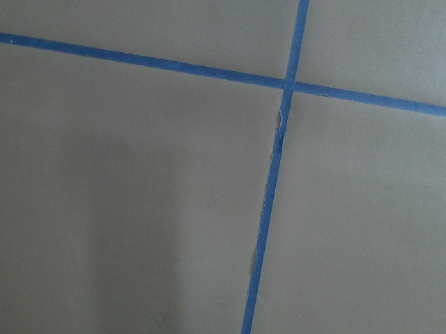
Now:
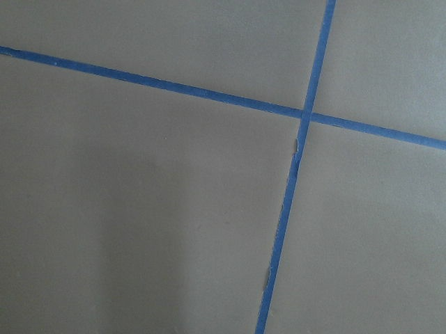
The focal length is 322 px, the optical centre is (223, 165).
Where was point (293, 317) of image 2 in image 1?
[283, 301]
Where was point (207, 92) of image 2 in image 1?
[179, 65]
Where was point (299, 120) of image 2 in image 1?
[281, 90]
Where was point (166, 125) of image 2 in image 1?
[136, 103]
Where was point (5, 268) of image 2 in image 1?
out of view
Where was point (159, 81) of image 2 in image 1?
[127, 54]
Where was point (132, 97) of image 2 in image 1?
[98, 74]
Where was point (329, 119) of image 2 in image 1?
[315, 88]
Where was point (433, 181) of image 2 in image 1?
[429, 150]
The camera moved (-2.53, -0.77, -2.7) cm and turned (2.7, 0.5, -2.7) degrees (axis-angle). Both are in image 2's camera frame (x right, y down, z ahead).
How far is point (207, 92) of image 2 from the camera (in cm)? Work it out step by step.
Match in image 1: (179, 65)
Lens distortion: small
Without the rotation = (179, 65) rotated by (-2.7, -0.5, 2.7) degrees = (181, 79)
Shift in x = 181 − 207 = -26 px
Pixels from centre = 181 − 223 = -42 px
Depth = (focal length × move right − pixels from centre × move ahead) ÷ shift = (322 × (-2.53) − (-42) × (-2.7)) ÷ (-26) = (-814.66 − 113.4) ÷ (-26) = -928.06 ÷ (-26) = 35.7 cm
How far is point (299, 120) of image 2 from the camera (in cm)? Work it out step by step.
Match in image 1: (281, 90)
Lens distortion: small
Without the rotation = (281, 90) rotated by (-2.7, -0.5, 2.7) degrees = (281, 109)
Shift in x = 281 − 299 = -18 px
Pixels from centre = 281 − 223 = 58 px
Depth = (focal length × move right − pixels from centre × move ahead) ÷ shift = (322 × (-2.53) − 58 × (-2.7)) ÷ (-18) = (-814.66 − (-156.6)) ÷ (-18) = -658.06 ÷ (-18) = 36.6 cm
